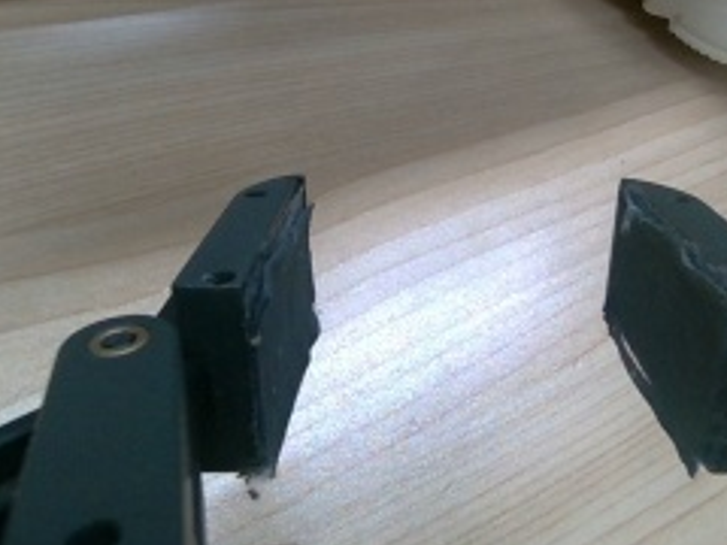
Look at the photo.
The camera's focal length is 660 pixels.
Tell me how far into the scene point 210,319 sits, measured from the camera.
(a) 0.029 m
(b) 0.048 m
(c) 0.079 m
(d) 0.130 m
c
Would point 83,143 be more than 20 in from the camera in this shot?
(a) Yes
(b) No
b
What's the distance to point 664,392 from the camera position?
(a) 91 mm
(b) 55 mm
a
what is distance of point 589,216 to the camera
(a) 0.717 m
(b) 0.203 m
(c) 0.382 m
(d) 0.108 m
b
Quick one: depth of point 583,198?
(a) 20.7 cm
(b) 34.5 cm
a
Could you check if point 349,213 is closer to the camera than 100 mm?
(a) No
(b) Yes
a
